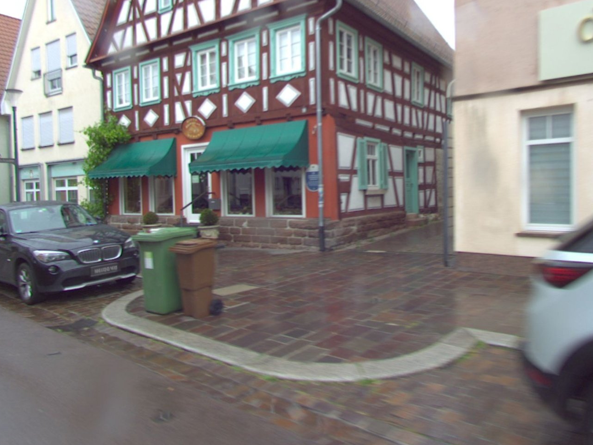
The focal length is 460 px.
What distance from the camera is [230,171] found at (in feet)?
44.0

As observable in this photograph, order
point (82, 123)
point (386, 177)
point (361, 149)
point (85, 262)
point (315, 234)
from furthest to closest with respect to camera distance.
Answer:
point (82, 123) → point (386, 177) → point (361, 149) → point (315, 234) → point (85, 262)

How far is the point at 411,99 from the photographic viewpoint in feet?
48.2

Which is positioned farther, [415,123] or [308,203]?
[415,123]

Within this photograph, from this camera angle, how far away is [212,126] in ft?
42.7

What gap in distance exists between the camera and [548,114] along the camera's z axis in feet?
22.5

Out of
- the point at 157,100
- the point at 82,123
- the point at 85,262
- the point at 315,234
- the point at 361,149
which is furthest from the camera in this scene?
the point at 82,123

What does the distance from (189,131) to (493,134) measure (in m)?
8.91

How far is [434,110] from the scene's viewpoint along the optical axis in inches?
656

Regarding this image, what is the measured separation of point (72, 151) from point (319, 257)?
13.0 m

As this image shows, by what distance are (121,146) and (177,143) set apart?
2615mm

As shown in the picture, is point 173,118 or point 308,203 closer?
point 308,203

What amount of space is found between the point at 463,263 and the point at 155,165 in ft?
30.3

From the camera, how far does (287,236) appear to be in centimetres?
1145

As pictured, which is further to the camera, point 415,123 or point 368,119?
point 415,123

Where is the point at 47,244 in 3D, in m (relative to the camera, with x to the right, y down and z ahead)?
(-3.73, 0.32, 7.06)

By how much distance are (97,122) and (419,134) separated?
1203cm

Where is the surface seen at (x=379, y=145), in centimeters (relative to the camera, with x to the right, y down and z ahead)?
(237, -212, 1295)

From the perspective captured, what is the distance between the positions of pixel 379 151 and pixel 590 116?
6.93m

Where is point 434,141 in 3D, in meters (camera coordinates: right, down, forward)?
(5.15, -2.89, 16.78)

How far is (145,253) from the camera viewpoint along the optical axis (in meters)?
5.93

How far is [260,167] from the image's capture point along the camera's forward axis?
1204 cm

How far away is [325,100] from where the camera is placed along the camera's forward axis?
10.7 m
